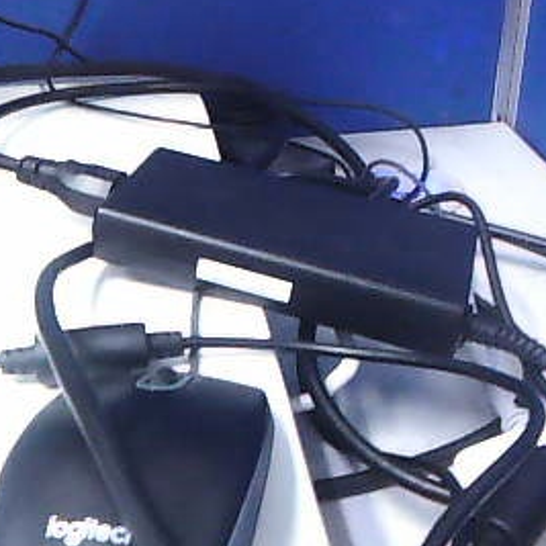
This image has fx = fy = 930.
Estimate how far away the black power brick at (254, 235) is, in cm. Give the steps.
True size ≈ 12.8 cm
Edge pixels: (108, 197), (470, 292)
Size in pixels = √((470 - 108)² + (292 - 197)²) = 374 px
Depth = focal length · true size / size in pixels = 930 · 12.8 / 374 = 31.8 cm
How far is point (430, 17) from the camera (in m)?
0.568
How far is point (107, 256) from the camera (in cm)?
33.3
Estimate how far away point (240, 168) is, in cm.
36.4
